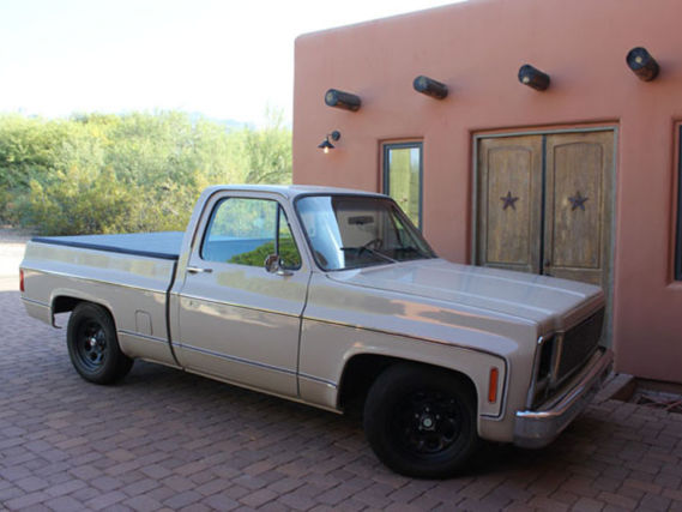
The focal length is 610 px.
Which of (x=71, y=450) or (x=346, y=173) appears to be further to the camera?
(x=346, y=173)

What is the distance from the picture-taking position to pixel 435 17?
23.6 feet

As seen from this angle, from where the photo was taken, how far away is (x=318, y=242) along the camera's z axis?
14.1 ft

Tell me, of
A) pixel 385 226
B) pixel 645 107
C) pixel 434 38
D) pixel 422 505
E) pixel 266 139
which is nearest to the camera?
pixel 422 505

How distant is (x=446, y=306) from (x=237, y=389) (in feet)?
8.89

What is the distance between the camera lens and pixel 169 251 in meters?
5.25

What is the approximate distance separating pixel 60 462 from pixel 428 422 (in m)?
2.38

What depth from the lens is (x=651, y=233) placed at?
5.88 metres

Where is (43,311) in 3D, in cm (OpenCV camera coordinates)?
(-282, 52, 583)

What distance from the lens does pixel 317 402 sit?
412 cm

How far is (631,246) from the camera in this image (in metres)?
5.99

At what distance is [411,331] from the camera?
3.64 m

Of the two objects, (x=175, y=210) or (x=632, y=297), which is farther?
(x=175, y=210)

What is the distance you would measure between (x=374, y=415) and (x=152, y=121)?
94.0ft

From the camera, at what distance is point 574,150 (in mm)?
6424

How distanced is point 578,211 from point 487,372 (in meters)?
3.68

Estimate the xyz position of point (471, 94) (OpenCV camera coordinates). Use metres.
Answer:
(1.48, -1.84, 6.94)

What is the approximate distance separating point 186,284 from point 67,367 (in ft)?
7.71

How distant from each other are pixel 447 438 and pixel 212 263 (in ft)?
7.12

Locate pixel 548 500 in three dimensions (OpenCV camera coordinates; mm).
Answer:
(1209, 1426, 3558)

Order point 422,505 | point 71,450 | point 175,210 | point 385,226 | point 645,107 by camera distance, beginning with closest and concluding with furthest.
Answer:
point 422,505, point 71,450, point 385,226, point 645,107, point 175,210

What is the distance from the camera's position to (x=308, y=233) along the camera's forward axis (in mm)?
4318
